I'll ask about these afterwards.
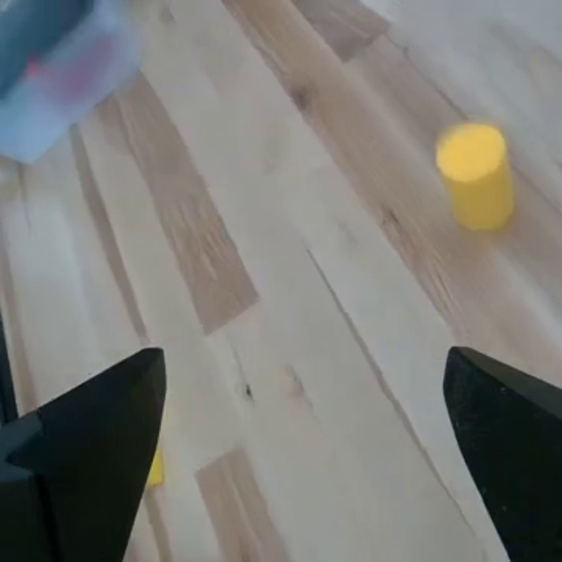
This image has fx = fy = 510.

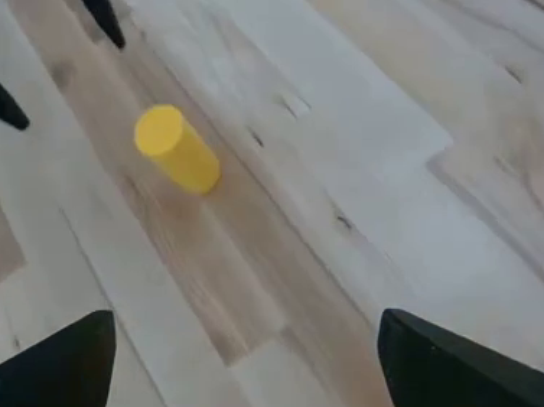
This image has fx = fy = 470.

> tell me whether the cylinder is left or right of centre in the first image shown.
Right
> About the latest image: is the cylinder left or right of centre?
Left
